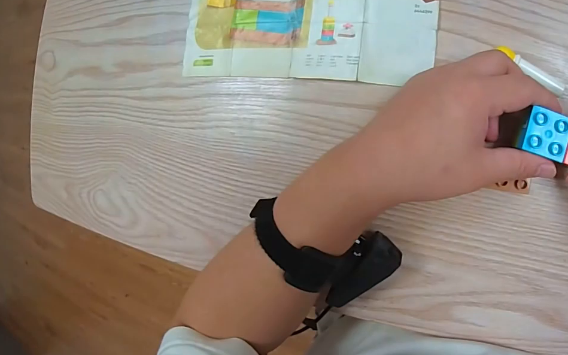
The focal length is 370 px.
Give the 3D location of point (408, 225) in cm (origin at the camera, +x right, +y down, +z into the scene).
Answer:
(10.1, 3.9, 28.6)

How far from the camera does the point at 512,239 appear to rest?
0.251 m

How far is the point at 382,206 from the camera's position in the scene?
8.52 inches

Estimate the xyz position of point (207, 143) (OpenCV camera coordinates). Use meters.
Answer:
(-0.074, -0.033, 0.350)

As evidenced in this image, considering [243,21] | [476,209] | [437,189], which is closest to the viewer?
[437,189]

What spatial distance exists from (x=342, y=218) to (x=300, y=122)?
0.378 feet

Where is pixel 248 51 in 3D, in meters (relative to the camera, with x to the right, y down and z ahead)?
(-0.034, -0.113, 0.319)

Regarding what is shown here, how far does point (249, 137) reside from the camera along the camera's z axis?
331 mm

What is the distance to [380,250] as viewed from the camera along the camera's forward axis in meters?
0.259

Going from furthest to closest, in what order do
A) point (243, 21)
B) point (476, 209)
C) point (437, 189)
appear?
point (243, 21) > point (476, 209) > point (437, 189)

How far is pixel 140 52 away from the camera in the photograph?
14.62 inches

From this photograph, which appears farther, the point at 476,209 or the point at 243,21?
the point at 243,21

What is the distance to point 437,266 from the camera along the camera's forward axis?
0.920ft

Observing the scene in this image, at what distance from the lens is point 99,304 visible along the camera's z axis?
164.0cm

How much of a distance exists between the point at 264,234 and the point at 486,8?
243 mm

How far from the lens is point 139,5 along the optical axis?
1.207 feet

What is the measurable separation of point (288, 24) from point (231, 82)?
7.3 cm

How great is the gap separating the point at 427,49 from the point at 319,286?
0.197 meters

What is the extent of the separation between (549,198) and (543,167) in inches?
2.16

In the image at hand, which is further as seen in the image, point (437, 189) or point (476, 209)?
point (476, 209)

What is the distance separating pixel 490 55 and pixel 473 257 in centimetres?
16.2

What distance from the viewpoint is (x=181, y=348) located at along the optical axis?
26.6 centimetres
